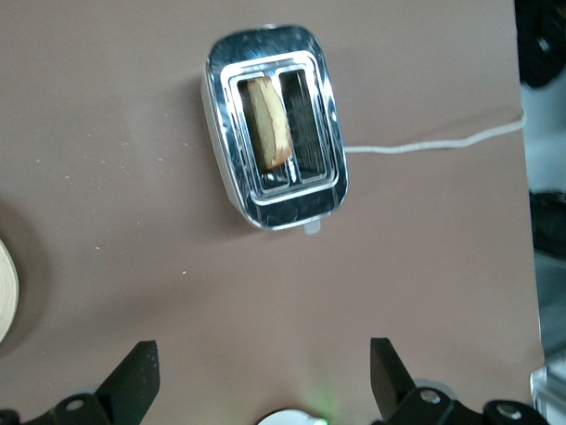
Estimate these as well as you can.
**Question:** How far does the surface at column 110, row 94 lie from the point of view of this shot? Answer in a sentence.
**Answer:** From the viewpoint of this photo, the surface at column 110, row 94 is 0.552 m away.

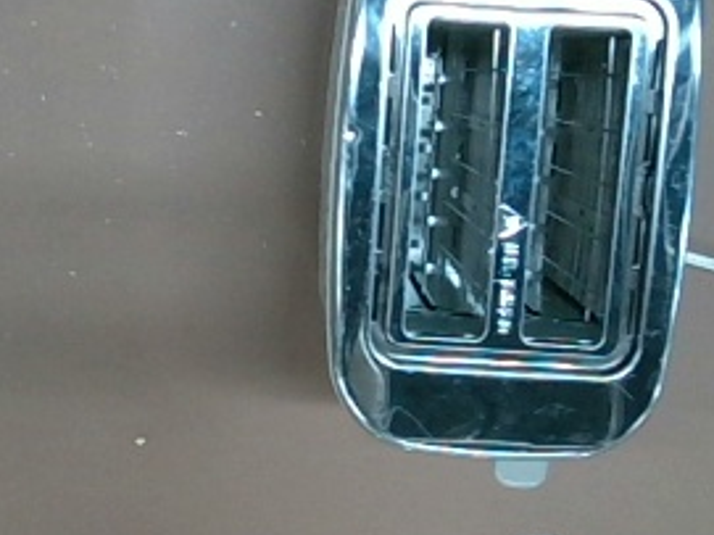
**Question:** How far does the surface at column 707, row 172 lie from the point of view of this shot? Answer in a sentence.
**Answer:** From the viewpoint of this photo, the surface at column 707, row 172 is 0.632 m away.

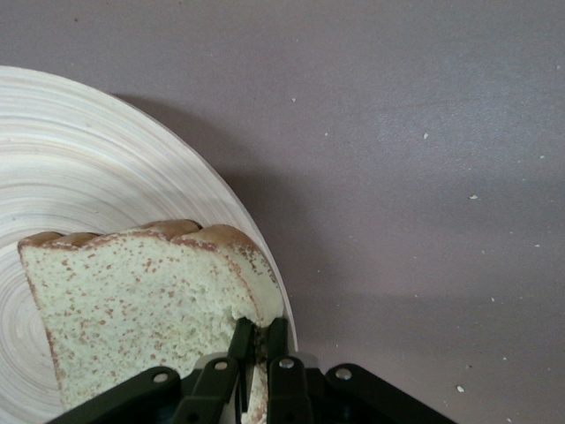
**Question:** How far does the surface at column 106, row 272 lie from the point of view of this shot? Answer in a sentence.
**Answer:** From the viewpoint of this photo, the surface at column 106, row 272 is 0.165 m away.

